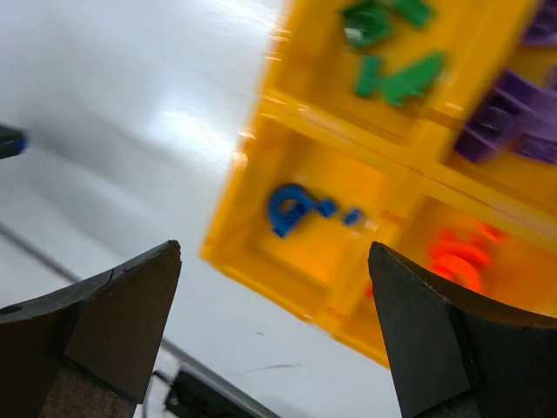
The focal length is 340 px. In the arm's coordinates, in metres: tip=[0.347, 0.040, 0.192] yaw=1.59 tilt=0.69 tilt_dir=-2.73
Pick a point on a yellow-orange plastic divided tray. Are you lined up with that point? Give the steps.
Yellow-orange plastic divided tray: at (384, 160)
Where the gripper would land if lowered straight down: (340, 181)
Gap right in the image: about 0.040 m
Gap up in the image: about 0.029 m
Image right, in the arm's axes = (cos(yaw), sin(yaw)) = (cos(1.59), sin(1.59)) = (-0.019, 1.000)
Image up, in the arm's axes = (-sin(yaw), cos(yaw)) = (-1.000, -0.019)
Move = gap right * image right + gap up * image up = 0.040 * (-0.019, 1.000) + 0.029 * (-1.000, -0.019) = (-0.030, 0.039) m
New position = tip + move = (0.347, 0.040) + (-0.030, 0.039) = (0.317, 0.079) m
Distance to move = sqrt((-0.030)^2 + 0.039^2) = 0.049 m
Lined up (within 0.02 m)? 0.049 >= 0.02, so no
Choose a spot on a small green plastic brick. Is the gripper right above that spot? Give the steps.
Small green plastic brick: at (411, 82)
Where the gripper would land if lowered straight down: (340, 181)
Gap right in the image: about 0.054 m
Gap up in the image: about 0.081 m
Image right, in the arm's axes = (cos(yaw), sin(yaw)) = (cos(1.59), sin(1.59)) = (-0.019, 1.000)
Image up, in the arm's axes = (-sin(yaw), cos(yaw)) = (-1.000, -0.019)
Move = gap right * image right + gap up * image up = 0.054 * (-0.019, 1.000) + 0.081 * (-1.000, -0.019) = (-0.082, 0.052) m
New position = tip + move = (0.347, 0.040) + (-0.082, 0.052) = (0.265, 0.092) m
Distance to move = sqrt((-0.082)^2 + 0.052^2) = 0.097 m
Lined up (within 0.02 m)? 0.097 >= 0.02, so no
